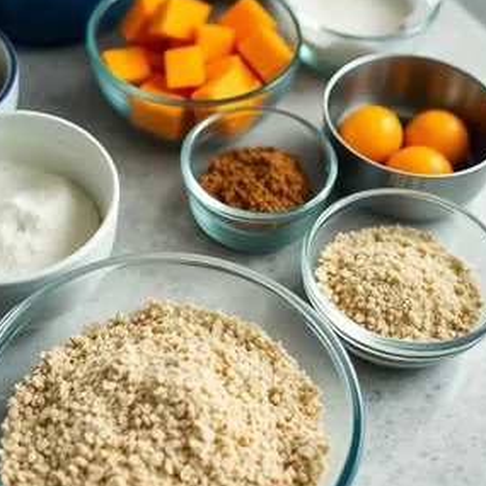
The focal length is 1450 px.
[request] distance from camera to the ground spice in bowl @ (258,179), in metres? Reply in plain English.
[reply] Measured from the camera, the ground spice in bowl @ (258,179) is 0.93 metres away.
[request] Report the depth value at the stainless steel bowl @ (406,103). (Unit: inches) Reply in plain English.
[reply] The stainless steel bowl @ (406,103) lies at roughly 39 inches from the camera.
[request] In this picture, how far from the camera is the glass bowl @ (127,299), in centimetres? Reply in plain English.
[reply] The camera is separated from the glass bowl @ (127,299) by 87 centimetres.
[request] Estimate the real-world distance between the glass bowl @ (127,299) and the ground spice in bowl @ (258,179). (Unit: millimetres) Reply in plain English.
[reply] A straight line from the glass bowl @ (127,299) to the ground spice in bowl @ (258,179) would be 122 millimetres long.
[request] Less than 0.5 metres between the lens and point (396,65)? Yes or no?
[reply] No.
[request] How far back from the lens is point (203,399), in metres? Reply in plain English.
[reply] Point (203,399) sits 0.79 metres from the camera.
